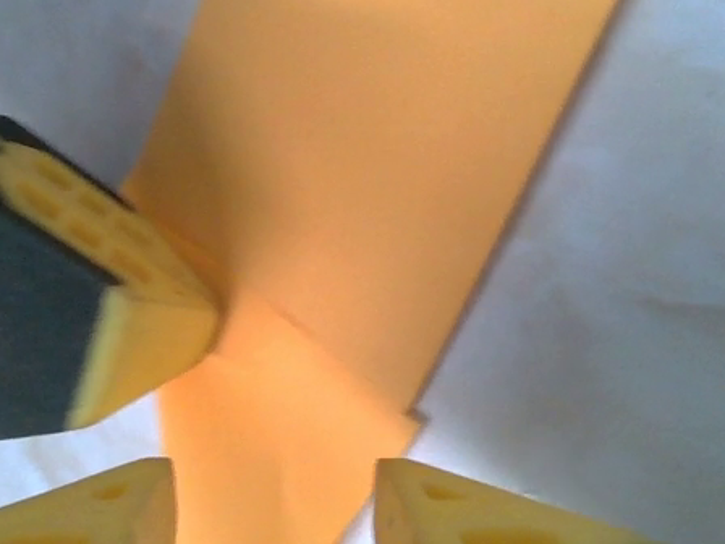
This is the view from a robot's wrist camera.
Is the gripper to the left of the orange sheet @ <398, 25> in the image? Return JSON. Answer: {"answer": true}
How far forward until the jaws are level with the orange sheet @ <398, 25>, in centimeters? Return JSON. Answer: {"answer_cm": 7}
